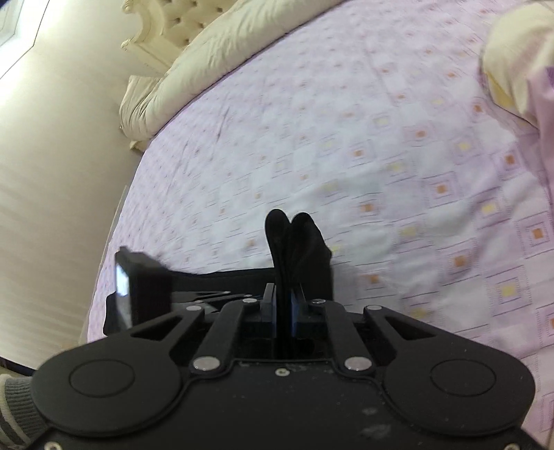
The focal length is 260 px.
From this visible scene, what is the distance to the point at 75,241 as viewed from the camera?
1.338 metres

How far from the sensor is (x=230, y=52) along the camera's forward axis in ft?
2.205

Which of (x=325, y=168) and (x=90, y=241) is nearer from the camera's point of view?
(x=325, y=168)

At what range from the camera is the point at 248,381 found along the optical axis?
1.98 inches

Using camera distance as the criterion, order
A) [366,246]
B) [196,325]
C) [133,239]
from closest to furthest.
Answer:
[196,325] < [366,246] < [133,239]

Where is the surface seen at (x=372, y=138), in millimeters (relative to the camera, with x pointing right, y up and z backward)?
(99, 98, -270)

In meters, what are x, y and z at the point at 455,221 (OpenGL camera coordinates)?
(0.142, 0.003, -0.182)

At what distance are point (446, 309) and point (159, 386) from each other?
195 millimetres

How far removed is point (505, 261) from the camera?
0.472ft

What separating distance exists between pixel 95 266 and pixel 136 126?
1.030 metres

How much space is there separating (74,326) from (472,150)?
81.07 inches

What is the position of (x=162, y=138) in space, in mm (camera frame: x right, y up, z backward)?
(-491, 350, -911)

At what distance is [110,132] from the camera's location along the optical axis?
1.663 m

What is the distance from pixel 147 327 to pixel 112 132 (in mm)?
2262

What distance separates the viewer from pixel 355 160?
275 millimetres

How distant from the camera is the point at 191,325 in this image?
0.074 meters

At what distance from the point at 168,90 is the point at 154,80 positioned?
0.430 metres

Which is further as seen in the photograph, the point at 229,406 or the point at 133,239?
the point at 133,239

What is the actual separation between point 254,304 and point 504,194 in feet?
0.701

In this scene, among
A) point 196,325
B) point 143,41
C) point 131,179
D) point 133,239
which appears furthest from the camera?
point 131,179

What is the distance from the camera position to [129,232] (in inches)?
28.87

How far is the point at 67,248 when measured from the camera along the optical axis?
50.46 inches

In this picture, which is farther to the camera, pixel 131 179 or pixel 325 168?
pixel 131 179
